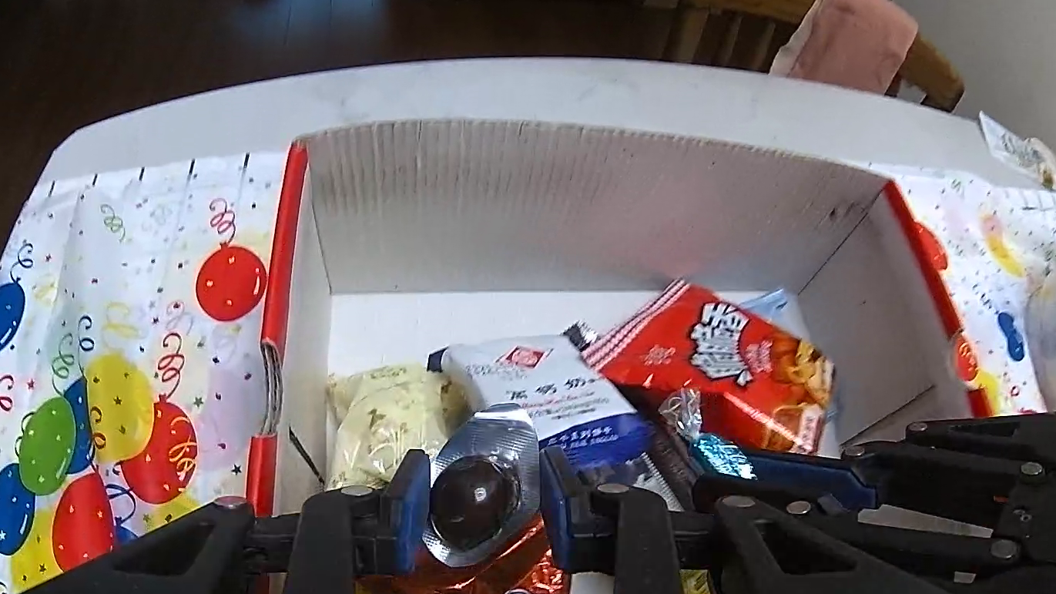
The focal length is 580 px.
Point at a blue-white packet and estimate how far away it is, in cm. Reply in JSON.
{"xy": [577, 411], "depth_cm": 20.6}
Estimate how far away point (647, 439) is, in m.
0.212
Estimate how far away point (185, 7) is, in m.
1.690
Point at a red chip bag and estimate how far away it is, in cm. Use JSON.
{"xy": [766, 384], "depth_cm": 21.5}
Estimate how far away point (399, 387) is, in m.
0.224
